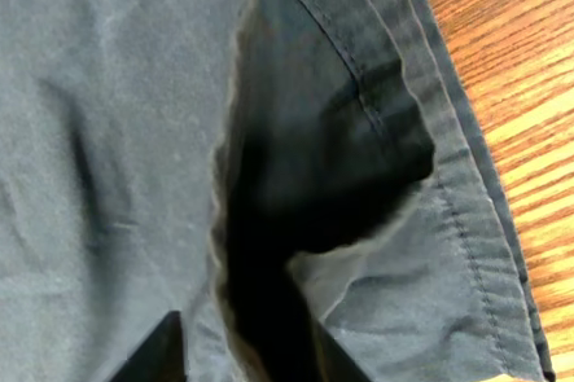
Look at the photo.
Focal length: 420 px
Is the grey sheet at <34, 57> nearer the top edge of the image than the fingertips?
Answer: Yes
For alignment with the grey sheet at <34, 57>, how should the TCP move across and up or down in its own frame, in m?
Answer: left: 0.066, then up: 0.051
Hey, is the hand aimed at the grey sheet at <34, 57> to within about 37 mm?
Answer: No
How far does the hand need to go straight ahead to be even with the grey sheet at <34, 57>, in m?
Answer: 0.060
